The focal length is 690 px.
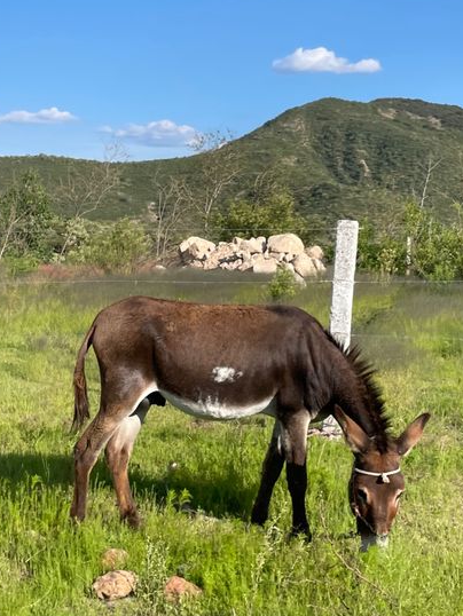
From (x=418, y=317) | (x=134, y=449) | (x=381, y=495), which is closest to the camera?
(x=381, y=495)

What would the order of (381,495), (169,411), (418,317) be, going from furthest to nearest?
(418,317), (169,411), (381,495)

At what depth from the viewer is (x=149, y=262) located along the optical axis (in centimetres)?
917

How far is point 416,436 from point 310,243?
11.8 metres

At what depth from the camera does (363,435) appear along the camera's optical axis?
13.4ft

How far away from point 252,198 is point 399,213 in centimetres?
469

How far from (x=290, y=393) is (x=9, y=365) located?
4804mm

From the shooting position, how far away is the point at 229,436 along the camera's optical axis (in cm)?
638

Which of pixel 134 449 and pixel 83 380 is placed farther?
pixel 134 449

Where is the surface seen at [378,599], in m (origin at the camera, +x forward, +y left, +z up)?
(3.26, -0.69, -1.37)

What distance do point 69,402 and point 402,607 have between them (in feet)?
15.0

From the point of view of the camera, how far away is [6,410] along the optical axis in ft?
22.5

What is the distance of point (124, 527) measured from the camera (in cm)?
417

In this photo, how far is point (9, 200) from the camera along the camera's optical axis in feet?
36.1

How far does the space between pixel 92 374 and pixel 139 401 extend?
13.5 feet

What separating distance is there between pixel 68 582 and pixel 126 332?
1.54 m

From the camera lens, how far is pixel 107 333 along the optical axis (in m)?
4.49

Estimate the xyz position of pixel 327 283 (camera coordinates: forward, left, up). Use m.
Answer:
(9.03, -1.26, 0.33)

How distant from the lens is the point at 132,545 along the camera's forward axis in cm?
391

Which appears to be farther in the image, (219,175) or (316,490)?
(219,175)

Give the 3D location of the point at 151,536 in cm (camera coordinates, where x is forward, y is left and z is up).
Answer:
(392, 45, -129)

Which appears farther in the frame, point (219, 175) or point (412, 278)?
point (219, 175)

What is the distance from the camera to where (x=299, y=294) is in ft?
28.8
